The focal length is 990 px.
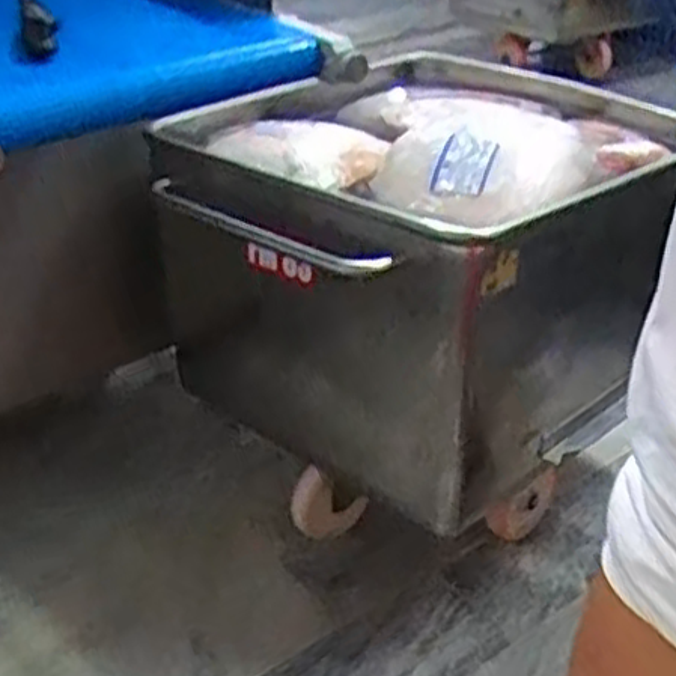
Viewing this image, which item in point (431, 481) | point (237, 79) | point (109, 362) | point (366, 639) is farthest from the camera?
point (109, 362)

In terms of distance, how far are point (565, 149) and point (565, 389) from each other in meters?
0.351

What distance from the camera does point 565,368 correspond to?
4.798ft

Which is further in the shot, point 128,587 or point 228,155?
point 128,587

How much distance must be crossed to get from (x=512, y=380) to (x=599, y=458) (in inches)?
17.13

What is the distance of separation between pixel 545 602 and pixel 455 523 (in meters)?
0.279

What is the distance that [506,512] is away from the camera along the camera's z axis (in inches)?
64.35

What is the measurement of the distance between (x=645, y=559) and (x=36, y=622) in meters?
1.385

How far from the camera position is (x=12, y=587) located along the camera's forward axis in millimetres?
1617

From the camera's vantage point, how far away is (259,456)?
71.05 inches

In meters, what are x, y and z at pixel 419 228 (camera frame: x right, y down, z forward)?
(0.101, -0.136, 1.233)

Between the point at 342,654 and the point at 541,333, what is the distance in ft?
1.898

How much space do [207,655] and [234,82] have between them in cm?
91.7

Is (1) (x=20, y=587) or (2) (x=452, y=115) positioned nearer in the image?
(2) (x=452, y=115)

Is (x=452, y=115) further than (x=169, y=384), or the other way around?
(x=169, y=384)

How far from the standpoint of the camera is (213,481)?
1784 millimetres

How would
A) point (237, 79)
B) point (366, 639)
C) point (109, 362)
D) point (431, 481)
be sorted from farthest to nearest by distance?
point (109, 362) → point (366, 639) → point (431, 481) → point (237, 79)

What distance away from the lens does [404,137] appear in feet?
4.712

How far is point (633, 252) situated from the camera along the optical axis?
146.3 cm

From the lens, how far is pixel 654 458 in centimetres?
35.4

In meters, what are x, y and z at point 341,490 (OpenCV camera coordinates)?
(0.005, 0.253, 1.651)

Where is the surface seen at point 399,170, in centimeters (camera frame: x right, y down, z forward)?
(8.6, -23.2, 138.9)

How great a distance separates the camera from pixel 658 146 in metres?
1.414
